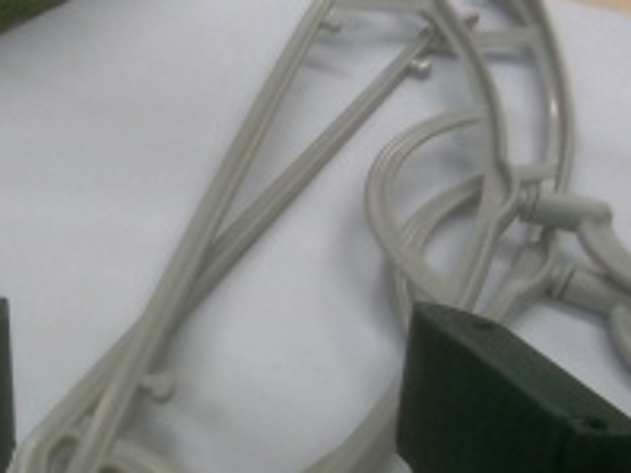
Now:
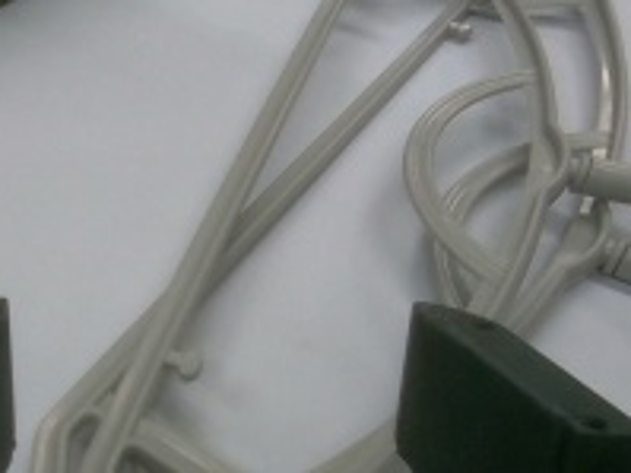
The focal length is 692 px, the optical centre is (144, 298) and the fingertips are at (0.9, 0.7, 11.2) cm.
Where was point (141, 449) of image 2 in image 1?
[117, 468]
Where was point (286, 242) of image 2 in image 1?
[255, 271]
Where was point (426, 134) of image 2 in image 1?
[387, 166]
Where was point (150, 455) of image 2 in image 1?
out of view
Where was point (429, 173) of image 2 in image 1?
[389, 203]
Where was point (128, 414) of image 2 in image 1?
[105, 434]
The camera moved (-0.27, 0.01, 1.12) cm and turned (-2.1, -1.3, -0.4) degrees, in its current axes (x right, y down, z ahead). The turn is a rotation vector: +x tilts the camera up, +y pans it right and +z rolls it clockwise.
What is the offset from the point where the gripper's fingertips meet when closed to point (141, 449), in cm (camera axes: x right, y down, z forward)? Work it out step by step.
Same point in image 1: (117, 468)
Lens distortion: small
Corrected for the turn = (117, 468) rotated by (2.1, 1.3, 0.4) degrees = (132, 441)
Parallax in x = 132 - 141 = -9 px, too small to triangulate
Estimated depth ≈ 18.6 cm
Right of the camera = (x - centre x) × depth / focal length = (141 - 144) × 18.6 / 692 = -0.1 cm
Down from the camera = (y - centre y) × depth / focal length = (449 - 298) × 18.6 / 692 = 4.1 cm
Offset = (right, down, depth) - fingertips = (-0.1, 4.1, 18.6) - (0.9, 0.7, 11.2) = (-1.0, 3.4, 7.4) cm
Between the fingers? no
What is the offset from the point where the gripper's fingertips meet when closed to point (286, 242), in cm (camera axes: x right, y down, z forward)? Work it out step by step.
Same point in image 1: (255, 271)
Lens distortion: small
Corrected for the turn = (255, 271) rotated by (2.1, 1.3, 0.4) degrees = (272, 246)
Parallax in x = 272 - 286 = -14 px
Pixels from centre = 272 - 144 = 128 px
Depth = (focal length × move right - pixels from centre × move ahead) / parallax = (692 × (-0.27) - 128 × 1.12) / (-14) = (-186.84 - 143.36) / (-14) = -330.2 / (-14) = 23.6 cm
Right of the camera = (x - centre x) × depth / focal length = (286 - 144) × 23.6 / 692 = 4.8 cm
Down from the camera = (y - centre y) × depth / focal length = (242 - 298) × 23.6 / 692 = -1.9 cm
Offset = (right, down, depth) - fingertips = (4.8, -1.9, 23.6) - (0.9, 0.7, 11.2) = (3.9, -2.6, 12.4) cm
Between the fingers? no
